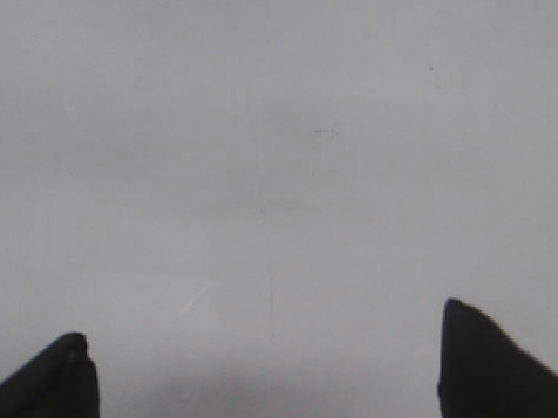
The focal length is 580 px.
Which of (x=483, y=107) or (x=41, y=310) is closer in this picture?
(x=483, y=107)

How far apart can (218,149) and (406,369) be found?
0.527ft

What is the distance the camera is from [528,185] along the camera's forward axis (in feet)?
0.917

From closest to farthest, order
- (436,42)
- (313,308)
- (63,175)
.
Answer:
1. (436,42)
2. (63,175)
3. (313,308)

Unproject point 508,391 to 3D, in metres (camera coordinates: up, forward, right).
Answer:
(-0.028, 0.089, 0.035)

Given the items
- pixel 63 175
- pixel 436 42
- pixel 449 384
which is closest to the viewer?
pixel 449 384

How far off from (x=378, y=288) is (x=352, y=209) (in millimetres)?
47

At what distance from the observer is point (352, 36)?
25.5 centimetres

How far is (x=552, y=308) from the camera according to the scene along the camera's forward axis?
12.00 inches

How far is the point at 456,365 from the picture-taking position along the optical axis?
10.9cm

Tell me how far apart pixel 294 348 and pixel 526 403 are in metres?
0.242

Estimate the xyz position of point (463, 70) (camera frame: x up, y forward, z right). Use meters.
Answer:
(0.061, 0.260, 0.081)

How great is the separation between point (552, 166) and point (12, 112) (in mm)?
255

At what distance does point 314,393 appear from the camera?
1.086 ft

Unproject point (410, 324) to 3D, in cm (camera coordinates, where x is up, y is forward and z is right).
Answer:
(-6.2, 31.1, 7.0)

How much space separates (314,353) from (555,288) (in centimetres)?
12.8

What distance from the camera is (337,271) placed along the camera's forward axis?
0.984 ft

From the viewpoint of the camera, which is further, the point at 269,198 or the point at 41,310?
the point at 41,310

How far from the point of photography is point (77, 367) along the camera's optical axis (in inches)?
3.97

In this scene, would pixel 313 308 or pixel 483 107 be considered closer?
pixel 483 107

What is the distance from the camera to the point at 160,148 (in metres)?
0.276

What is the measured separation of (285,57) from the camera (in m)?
0.258

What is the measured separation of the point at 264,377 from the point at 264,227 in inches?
3.70
